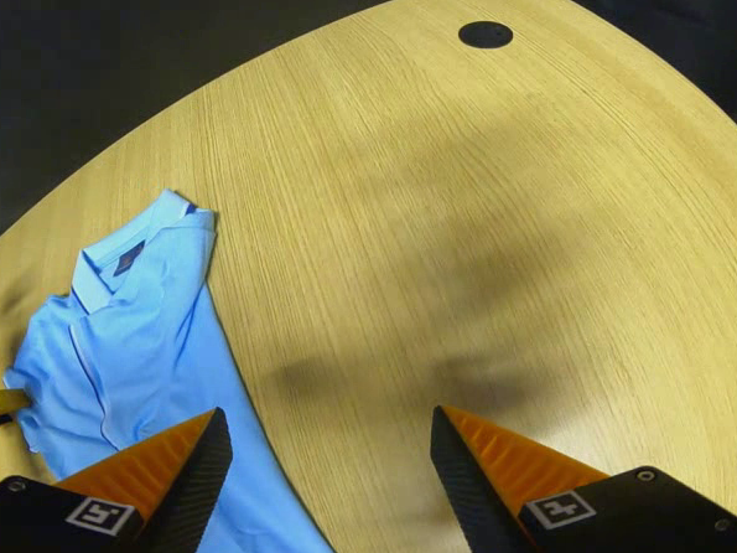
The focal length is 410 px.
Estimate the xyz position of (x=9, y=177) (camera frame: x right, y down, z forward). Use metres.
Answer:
(-0.503, -0.149, 0.372)

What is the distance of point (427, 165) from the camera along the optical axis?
278 mm

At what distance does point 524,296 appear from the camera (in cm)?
22.6

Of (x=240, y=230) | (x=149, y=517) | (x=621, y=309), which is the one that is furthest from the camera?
(x=240, y=230)

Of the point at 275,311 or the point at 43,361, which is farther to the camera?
the point at 43,361

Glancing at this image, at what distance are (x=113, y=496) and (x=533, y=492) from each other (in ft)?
0.363

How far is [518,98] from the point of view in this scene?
0.904 ft

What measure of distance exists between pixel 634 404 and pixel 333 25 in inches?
19.87

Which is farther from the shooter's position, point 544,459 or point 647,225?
point 647,225

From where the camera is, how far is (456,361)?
226 millimetres

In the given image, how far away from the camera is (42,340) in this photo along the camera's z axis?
0.329 m

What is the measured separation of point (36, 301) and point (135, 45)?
14.79 inches

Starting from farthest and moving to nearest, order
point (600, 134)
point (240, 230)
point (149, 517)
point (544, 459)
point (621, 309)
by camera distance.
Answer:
point (240, 230) > point (600, 134) > point (621, 309) > point (544, 459) > point (149, 517)

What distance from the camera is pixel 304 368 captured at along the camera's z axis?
0.251m

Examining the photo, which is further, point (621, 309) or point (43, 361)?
point (43, 361)

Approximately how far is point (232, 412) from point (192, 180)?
252 millimetres

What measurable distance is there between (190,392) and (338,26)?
1.505 feet

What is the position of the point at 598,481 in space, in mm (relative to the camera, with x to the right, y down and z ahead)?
(62, 61, 78)

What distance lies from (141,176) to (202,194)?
117 mm

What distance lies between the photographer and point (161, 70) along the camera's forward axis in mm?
353

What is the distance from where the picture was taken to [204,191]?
1.120ft

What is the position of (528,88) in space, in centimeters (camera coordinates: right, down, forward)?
(13.7, -17.0, 27.5)

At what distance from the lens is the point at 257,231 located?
30.5 centimetres
